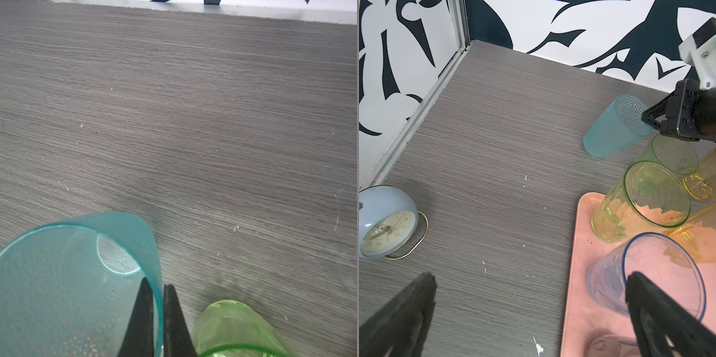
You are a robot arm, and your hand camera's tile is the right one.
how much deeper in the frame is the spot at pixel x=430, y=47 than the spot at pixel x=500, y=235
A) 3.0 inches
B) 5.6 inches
B
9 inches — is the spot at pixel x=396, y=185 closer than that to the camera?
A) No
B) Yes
A
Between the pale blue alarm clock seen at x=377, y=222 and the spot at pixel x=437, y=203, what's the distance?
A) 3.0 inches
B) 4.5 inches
B
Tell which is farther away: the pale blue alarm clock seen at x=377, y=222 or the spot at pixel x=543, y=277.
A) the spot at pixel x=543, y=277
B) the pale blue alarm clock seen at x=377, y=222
A
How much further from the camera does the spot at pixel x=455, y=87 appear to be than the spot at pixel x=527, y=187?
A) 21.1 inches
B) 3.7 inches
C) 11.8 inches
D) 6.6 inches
B
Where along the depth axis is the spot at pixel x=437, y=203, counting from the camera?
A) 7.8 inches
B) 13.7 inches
B
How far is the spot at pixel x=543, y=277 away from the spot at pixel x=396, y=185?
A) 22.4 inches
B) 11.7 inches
B
